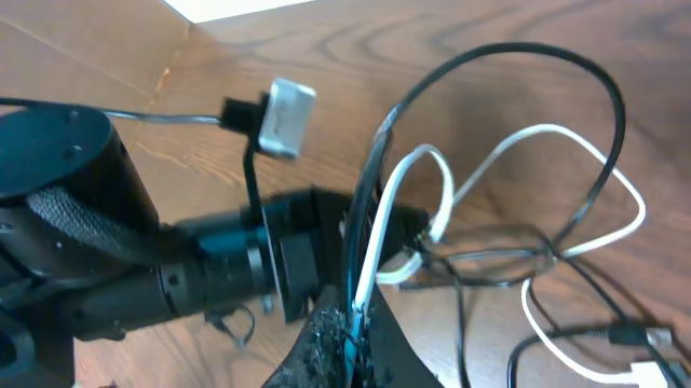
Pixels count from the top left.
> How far is the surface at (50, 84) located from the surface at (451, 338)? Report lengths in mm. Digits only.
867
> What's the range from the camera to the surface at (614, 369)? Report lengths in mm. Digits only.
242
> How far does the camera sit from the surface at (451, 338)? Report lengths in mm. Digits only.
308
> Measure the straight-line distance from the surface at (41, 371) to the surface at (26, 111). Report lengths in mm. Digits only.
114
